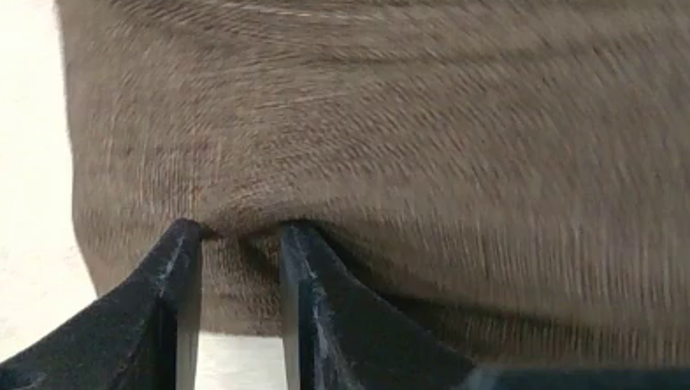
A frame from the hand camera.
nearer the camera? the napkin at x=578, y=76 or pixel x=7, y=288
The napkin at x=578, y=76, it seems.
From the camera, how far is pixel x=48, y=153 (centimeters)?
Its depth is about 20.1cm.
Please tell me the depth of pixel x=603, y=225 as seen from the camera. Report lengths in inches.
4.7in.
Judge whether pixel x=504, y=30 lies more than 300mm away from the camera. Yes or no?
No.
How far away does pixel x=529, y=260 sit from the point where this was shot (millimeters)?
It's about 125mm away.
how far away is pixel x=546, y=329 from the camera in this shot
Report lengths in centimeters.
Approximately 12.9cm.
